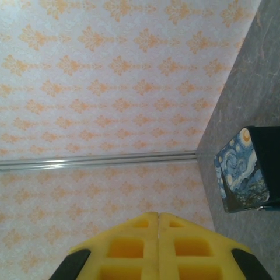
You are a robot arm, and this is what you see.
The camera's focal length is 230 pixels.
Q: How far is the tin at pixel [245, 172] from me, looking through this camera? In inches, please.
A: 15.2 in
Q: Which sits in front relative to the camera, the spot at [30, 156] or the spot at [219, 125]?
A: the spot at [219, 125]
Q: Work out how far the spot at [154, 84] is from the tin at pixel [245, 172]. In inches, please.
A: 14.1 in
Q: What's the depth of the spot at [49, 27] in this frame? In inches, please.
A: 19.5 in
Q: The spot at [49, 27] to the spot at [30, 156], how far? In inches, please.
A: 21.4 in
Q: I need to know which of the spot at [28, 55] and the spot at [154, 84] is farther from the camera.
A: the spot at [154, 84]
